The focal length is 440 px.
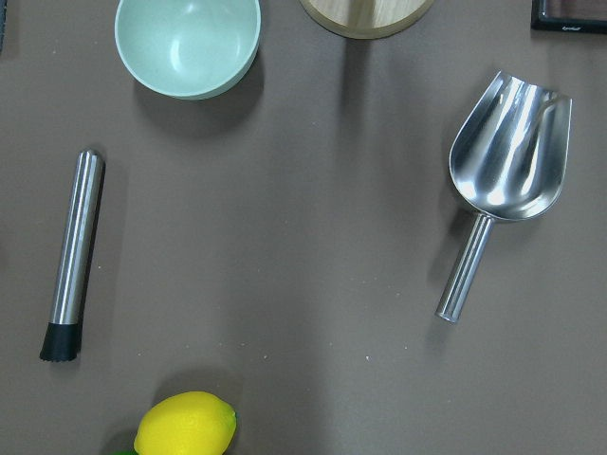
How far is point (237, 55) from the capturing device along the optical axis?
17.12 inches

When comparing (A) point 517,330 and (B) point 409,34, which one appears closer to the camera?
(A) point 517,330

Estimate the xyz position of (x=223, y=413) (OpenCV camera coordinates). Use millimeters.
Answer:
(-71, 165, 385)

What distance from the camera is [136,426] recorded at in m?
0.429

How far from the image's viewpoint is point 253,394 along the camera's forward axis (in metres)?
0.422

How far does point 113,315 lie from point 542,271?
16.40 inches

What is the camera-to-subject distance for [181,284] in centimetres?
43.5

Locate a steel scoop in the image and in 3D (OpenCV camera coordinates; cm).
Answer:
(507, 128), at (18.4, -8.9, 39.8)

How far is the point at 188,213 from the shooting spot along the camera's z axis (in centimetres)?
43.9

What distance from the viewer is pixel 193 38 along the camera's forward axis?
444 millimetres

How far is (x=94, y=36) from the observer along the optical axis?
46.2cm

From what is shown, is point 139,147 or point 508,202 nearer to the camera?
point 508,202

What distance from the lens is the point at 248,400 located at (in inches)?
16.60

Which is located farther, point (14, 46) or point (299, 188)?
point (14, 46)

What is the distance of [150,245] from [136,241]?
1.6cm

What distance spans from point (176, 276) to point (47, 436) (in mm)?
206

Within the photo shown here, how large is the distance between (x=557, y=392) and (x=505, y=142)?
0.233 meters

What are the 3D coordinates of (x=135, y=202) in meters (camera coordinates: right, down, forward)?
(-0.172, -0.024, 0.445)
